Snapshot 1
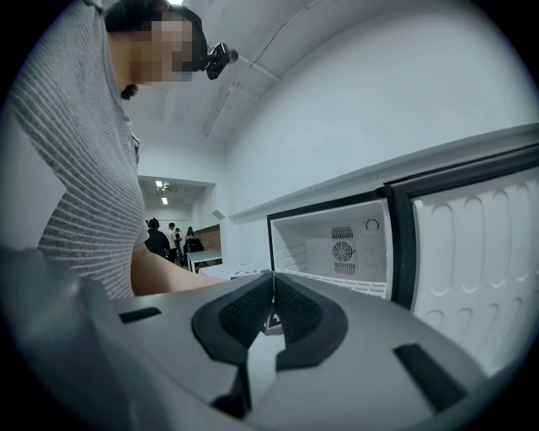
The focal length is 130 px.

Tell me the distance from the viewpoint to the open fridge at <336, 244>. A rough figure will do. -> 0.5 meters.
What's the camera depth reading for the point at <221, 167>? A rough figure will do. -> 2.3 meters.
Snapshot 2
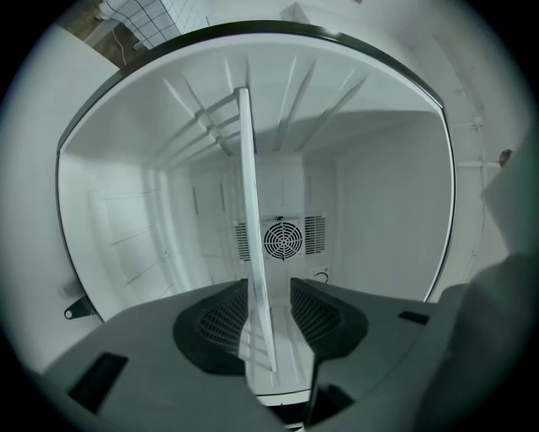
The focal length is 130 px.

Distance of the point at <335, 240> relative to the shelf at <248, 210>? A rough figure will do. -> 0.3 meters.
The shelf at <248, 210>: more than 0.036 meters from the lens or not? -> Yes.
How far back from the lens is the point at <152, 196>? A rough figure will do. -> 0.2 meters.
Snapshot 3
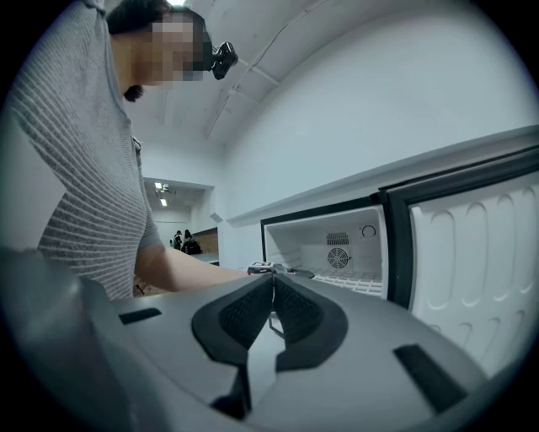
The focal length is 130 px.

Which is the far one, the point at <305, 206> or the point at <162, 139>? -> The point at <162, 139>.
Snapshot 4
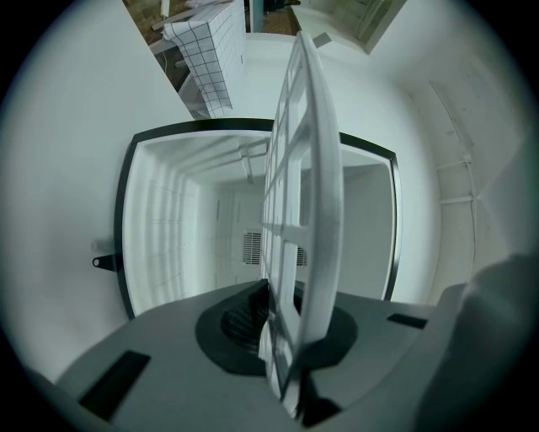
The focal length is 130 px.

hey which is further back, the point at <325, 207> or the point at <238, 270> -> The point at <238, 270>.
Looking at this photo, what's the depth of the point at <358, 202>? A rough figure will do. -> 0.2 meters.
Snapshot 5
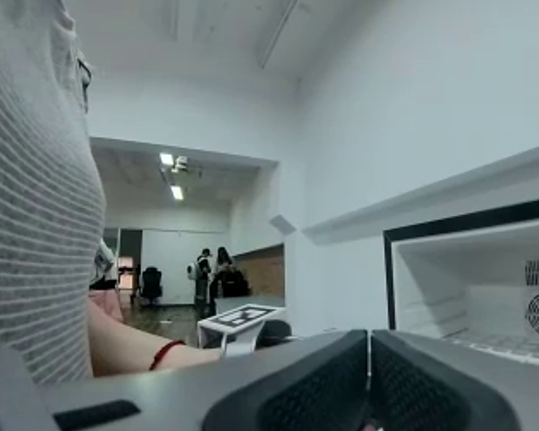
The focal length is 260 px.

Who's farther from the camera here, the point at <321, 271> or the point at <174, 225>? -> The point at <174, 225>.
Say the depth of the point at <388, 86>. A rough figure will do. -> 1.2 meters.
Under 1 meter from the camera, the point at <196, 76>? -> No.
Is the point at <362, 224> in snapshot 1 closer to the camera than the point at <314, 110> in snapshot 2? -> No.
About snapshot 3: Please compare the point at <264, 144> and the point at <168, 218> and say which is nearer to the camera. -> The point at <264, 144>.
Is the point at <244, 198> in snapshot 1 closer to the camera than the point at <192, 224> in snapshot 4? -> No.
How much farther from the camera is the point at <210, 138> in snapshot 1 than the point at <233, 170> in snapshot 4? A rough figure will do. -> 2.0 meters.
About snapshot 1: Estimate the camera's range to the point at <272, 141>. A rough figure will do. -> 1.3 meters.
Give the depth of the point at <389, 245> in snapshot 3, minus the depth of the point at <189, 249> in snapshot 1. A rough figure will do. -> -2.7 meters.
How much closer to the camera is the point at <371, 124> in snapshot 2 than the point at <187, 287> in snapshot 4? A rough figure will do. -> 0.2 meters.
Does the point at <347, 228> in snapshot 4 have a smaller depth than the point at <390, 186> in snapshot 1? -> No.
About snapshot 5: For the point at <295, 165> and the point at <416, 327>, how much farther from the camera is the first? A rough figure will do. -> 2.1 meters.
